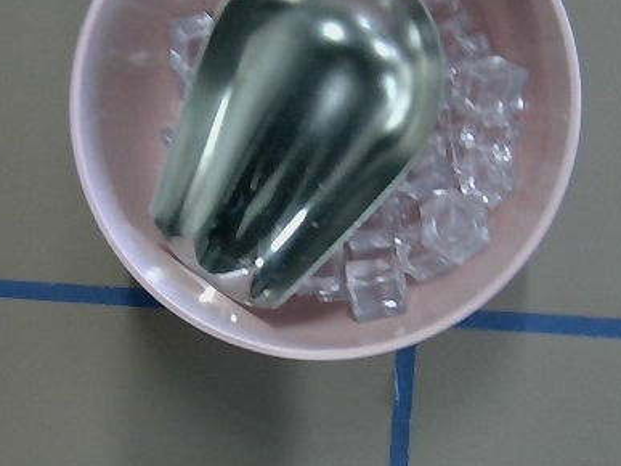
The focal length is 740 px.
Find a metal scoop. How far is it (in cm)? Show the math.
Location: (312, 103)
Opposite edges: (204, 55), (422, 141)
Apparent span = √((422 - 204)² + (141 - 55)²) = 234 px
Actual span ≈ 9.5 cm
Distance from the camera = focal length · actual span / apparent span = 740 · 9.5 / 234 = 30.0 cm
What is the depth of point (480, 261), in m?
0.32
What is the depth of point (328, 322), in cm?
33.9
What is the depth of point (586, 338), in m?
0.37
